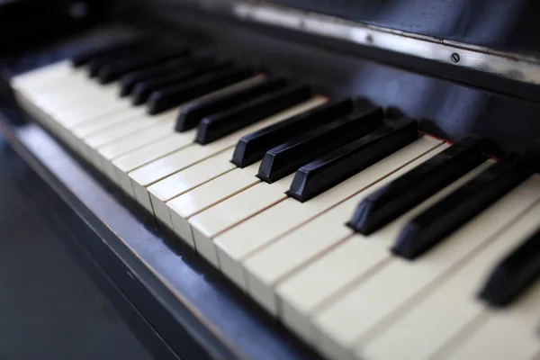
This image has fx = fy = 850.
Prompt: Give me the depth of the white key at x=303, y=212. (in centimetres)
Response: The photo places the white key at x=303, y=212 at a depth of 43.1 centimeters.

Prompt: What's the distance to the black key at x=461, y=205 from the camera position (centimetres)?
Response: The depth of the black key at x=461, y=205 is 40.7 centimeters.

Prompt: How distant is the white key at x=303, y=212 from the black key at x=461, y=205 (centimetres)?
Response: A string stretched from the black key at x=461, y=205 to the white key at x=303, y=212 would measure 7.8 centimeters.

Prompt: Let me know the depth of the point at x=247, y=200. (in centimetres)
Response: Relative to the camera, the point at x=247, y=200 sits at a depth of 44.9 centimeters.

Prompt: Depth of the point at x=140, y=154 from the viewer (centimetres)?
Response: The point at x=140, y=154 appears at a camera distance of 51.6 centimeters.

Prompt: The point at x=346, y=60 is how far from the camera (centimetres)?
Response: The photo places the point at x=346, y=60 at a depth of 53.8 centimeters.

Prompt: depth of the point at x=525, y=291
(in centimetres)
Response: Along the camera's viewing axis, the point at x=525, y=291 is 36.8 centimeters out.

